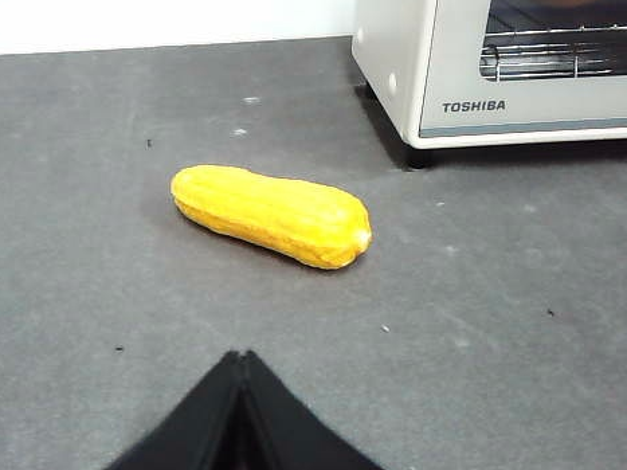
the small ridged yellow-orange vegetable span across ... 4.0 centimetres
